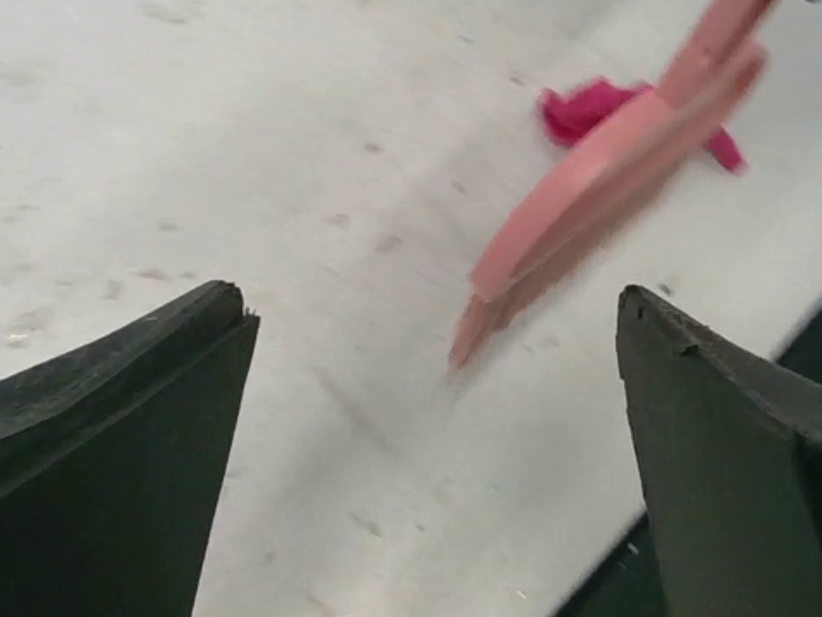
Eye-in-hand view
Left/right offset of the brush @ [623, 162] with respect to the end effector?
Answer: Approximately 4.9 cm to the right.
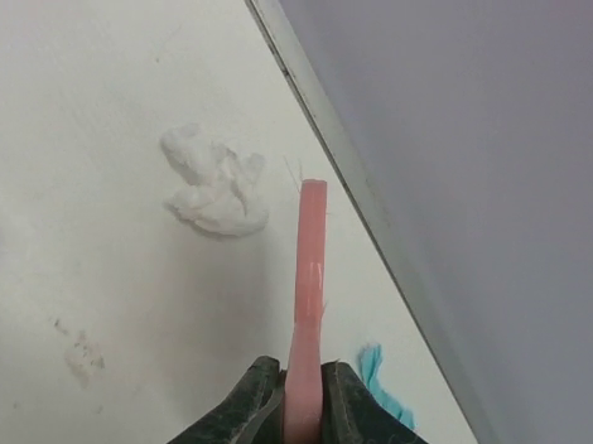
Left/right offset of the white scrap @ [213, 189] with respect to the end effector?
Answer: Approximately 5.4 cm to the left.
